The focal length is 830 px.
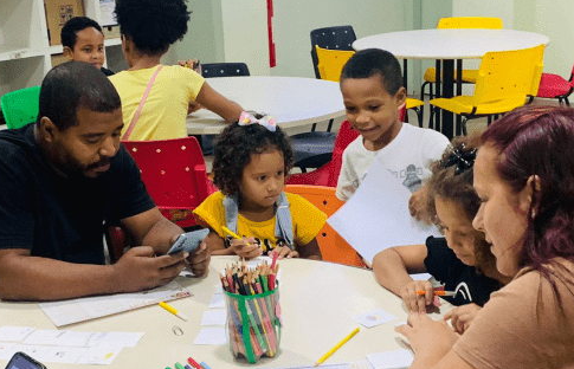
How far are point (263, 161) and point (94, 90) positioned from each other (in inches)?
24.8

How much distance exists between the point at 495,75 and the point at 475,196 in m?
3.52

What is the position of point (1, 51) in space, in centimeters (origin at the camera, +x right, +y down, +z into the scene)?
(-178, -83, 529)

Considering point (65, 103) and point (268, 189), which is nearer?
point (65, 103)

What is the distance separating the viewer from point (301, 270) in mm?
2119

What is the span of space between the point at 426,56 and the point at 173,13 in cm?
187

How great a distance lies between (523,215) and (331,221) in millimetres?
1004

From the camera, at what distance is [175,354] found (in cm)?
169

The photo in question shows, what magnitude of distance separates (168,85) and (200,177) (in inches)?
21.1

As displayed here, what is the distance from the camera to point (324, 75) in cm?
551

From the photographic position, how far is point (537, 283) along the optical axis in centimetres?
115

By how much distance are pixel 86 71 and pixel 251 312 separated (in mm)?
841

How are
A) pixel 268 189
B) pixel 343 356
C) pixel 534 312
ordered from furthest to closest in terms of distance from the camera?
pixel 268 189, pixel 343 356, pixel 534 312

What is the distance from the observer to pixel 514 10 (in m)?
7.42

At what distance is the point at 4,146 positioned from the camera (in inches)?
82.7

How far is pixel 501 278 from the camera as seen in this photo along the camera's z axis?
1.78 meters

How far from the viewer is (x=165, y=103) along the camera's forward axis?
11.4 feet

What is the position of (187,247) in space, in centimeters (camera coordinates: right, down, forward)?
(-24, 15, 201)

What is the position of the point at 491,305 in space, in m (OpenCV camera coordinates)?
(0.30, 0.18, 1.19)

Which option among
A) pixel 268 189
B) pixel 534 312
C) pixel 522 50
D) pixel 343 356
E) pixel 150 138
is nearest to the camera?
pixel 534 312

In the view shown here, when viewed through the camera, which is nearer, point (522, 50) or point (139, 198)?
point (139, 198)

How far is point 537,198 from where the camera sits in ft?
4.04

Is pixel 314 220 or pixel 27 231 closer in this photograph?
pixel 27 231
